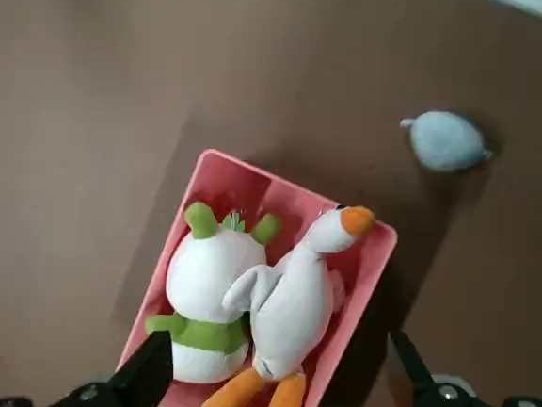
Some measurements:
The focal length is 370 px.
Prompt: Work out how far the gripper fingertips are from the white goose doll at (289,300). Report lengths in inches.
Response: 10.9 inches in a straight line.

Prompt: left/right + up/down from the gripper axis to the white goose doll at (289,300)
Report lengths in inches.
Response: Move 0.3 inches left and 3.4 inches down.

